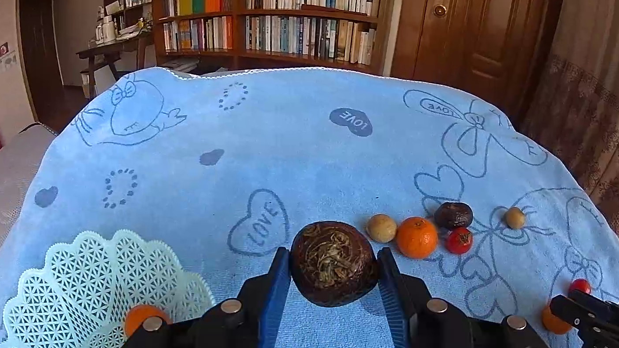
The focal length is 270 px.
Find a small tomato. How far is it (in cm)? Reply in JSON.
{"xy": [459, 240], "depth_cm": 23.4}
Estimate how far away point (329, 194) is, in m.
0.287
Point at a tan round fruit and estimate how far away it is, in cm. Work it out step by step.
Pixel: (381, 227)
Edge pixels: (366, 225), (396, 230)
Span in pixels = sqrt((396 - 366)^2 + (230 - 225)^2) = 30 px
Real span: about 2.8 cm
Depth = focal length * real span / span in pixels = 270 * 2.8 / 30 = 25.2 cm
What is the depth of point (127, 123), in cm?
31.0
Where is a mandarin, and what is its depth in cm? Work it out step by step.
Pixel: (416, 237)
Edge pixels: (410, 258), (423, 218)
Span in pixels = sqrt((423 - 410)^2 + (258 - 218)^2) = 42 px
Real span: about 3.7 cm
Depth = focal length * real span / span in pixels = 270 * 3.7 / 42 = 23.8 cm
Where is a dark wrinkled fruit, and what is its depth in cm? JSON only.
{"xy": [453, 215], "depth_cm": 25.3}
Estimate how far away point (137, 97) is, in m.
0.323
